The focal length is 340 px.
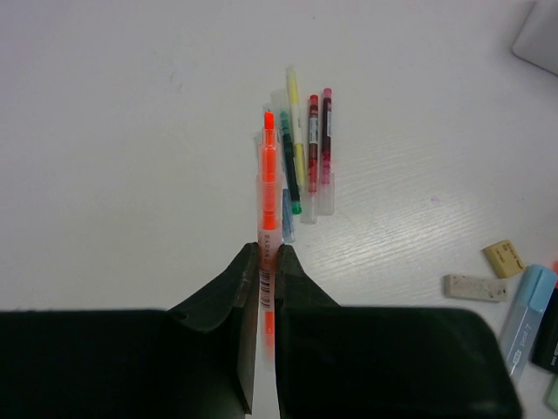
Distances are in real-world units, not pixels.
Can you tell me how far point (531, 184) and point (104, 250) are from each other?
43.9 centimetres

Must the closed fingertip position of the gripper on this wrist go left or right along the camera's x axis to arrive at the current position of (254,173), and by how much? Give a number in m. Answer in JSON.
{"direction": "left", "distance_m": 0.022}

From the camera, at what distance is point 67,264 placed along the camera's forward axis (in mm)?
330

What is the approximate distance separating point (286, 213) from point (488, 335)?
0.303 metres

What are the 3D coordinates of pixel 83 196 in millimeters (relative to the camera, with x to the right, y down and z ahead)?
(-203, -17, 346)

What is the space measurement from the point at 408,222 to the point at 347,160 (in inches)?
3.47

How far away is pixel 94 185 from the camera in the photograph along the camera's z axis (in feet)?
1.146

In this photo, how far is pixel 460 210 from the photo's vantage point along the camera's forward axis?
1.122ft

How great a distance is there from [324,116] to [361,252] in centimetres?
14.7

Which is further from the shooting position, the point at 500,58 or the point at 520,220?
the point at 500,58

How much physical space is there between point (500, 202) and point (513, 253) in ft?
0.178

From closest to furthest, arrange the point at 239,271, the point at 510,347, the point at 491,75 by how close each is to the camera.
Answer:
the point at 239,271, the point at 510,347, the point at 491,75

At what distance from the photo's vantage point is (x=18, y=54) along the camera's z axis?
1.275 feet

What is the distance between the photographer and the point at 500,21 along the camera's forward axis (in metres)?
0.398

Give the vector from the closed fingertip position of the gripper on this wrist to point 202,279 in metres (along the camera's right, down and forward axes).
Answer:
(-0.070, 0.047, 0.177)

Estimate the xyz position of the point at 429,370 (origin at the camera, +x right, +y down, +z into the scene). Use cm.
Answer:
(1.4, 1.5, 3.1)

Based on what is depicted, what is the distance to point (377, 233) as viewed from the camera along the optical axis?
1.105 ft

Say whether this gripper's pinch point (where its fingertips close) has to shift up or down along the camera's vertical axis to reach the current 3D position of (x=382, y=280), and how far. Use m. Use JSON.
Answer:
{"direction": "down", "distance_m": 0.048}

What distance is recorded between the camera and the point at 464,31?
0.395 meters

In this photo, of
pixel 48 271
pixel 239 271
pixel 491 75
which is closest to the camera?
pixel 239 271

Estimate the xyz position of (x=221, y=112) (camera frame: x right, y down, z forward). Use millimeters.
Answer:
(-66, -110, 369)

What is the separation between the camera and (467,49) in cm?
38.9

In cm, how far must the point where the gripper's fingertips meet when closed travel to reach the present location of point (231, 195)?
20.5

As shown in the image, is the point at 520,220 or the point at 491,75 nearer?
the point at 520,220

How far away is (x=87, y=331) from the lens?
0.111ft

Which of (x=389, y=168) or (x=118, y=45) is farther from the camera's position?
(x=118, y=45)

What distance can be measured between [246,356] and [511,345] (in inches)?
12.21
